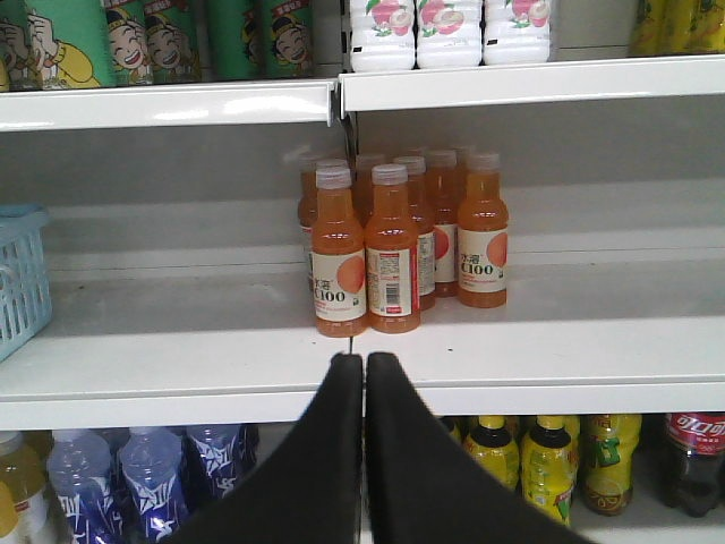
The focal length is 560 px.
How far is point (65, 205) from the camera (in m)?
0.87
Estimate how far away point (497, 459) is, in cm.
66.1
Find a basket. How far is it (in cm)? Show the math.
Location: (24, 278)
Opposite edges: (25, 205), (25, 341)
Size in the image = 341 - 205 = 136 px
Physical size ≈ 16.8 cm
Distance = focal length · physical size / size in the image = 560 · 16.8 / 136 = 69.2 cm
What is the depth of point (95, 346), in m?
0.68
